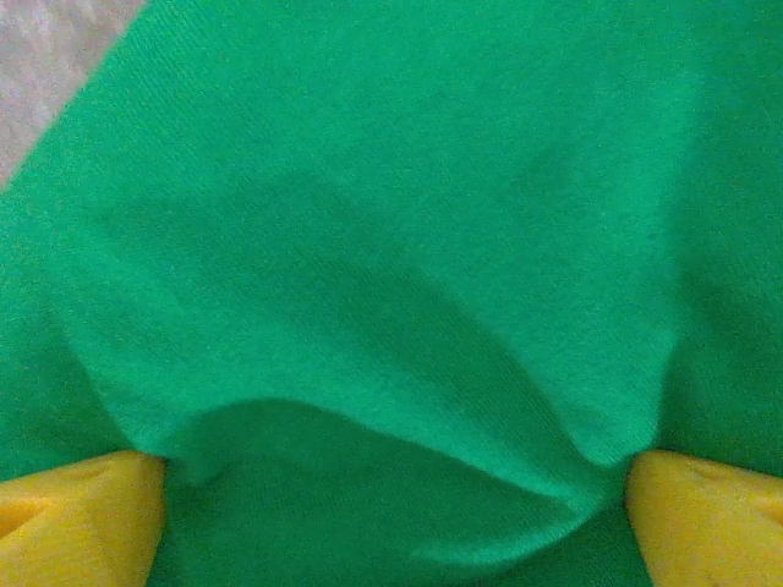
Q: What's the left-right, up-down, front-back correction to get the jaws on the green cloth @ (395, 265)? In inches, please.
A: 0.0 to the left / 1.5 up / 0.4 forward
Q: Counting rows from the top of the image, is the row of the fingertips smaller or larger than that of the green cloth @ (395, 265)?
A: larger
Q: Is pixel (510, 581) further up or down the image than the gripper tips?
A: down
